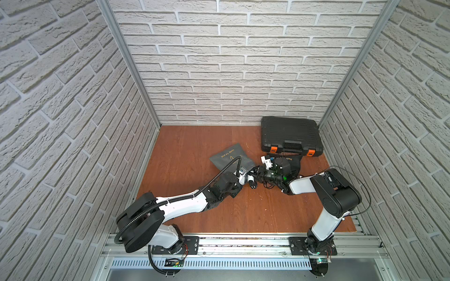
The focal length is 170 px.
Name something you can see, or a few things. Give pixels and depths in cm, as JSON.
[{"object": "black plastic tool case", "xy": [305, 137], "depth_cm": 106.9}, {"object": "aluminium base rail", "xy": [235, 253], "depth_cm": 74.8}]
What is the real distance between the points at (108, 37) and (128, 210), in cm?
77.0
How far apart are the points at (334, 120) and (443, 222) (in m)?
0.704
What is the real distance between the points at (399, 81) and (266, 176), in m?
0.664
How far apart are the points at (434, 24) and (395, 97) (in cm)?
24.5
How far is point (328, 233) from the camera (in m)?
0.605
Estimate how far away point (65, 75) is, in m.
0.550
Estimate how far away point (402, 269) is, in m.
0.676
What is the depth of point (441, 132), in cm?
53.8
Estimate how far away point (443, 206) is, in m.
0.539
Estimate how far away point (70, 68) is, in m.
0.567
